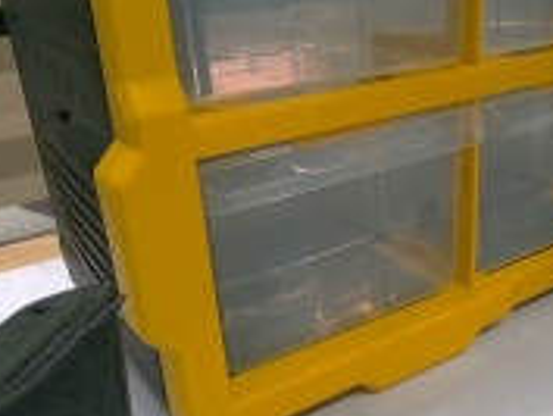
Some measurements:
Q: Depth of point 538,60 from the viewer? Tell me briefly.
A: The distance from the camera to point 538,60 is 27.1 centimeters.
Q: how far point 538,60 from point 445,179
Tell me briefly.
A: A straight line from point 538,60 to point 445,179 would be 6.2 centimeters long.
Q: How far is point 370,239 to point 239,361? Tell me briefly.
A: The actual distance between point 370,239 and point 239,361 is close to 6.8 centimeters.
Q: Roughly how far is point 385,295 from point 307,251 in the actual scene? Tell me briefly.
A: The distance separating point 385,295 and point 307,251 is roughly 4.7 centimeters.
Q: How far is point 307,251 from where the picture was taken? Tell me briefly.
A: The range from the camera to point 307,251 is 24.6 centimeters.
